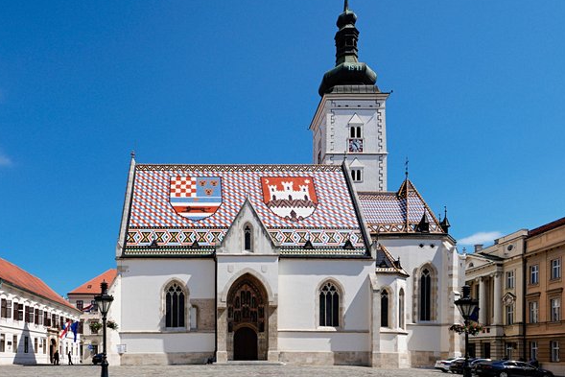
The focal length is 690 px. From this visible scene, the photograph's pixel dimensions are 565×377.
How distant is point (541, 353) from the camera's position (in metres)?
48.2

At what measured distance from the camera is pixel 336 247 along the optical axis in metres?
45.2

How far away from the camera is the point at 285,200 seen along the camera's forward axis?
158 feet

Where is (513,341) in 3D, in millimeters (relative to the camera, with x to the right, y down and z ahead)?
(18080, 12005, 53987)

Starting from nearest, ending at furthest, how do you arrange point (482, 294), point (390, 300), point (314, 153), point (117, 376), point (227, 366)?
point (117, 376), point (227, 366), point (390, 300), point (482, 294), point (314, 153)

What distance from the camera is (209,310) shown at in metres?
43.4

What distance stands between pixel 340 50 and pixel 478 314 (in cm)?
2921

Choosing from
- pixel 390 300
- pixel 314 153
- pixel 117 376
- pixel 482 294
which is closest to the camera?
pixel 117 376

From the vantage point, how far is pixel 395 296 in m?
45.6

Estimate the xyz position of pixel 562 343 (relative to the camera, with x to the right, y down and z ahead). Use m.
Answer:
(18.13, 10.06, 44.66)

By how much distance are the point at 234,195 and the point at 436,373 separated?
18498 millimetres

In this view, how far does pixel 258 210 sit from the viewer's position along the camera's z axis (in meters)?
47.3

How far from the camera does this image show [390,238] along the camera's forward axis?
162 feet

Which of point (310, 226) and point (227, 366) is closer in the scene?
point (227, 366)

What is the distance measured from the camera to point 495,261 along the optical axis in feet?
189

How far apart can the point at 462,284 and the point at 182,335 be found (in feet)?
69.1

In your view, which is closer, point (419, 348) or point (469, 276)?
point (419, 348)

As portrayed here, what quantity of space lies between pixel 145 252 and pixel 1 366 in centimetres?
1057

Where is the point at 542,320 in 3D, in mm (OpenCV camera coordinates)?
(18101, 9220, 48074)

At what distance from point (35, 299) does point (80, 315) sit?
17797 millimetres

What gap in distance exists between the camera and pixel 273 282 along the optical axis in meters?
43.0

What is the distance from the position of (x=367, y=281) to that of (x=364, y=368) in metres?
6.79

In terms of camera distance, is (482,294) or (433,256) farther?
(482,294)
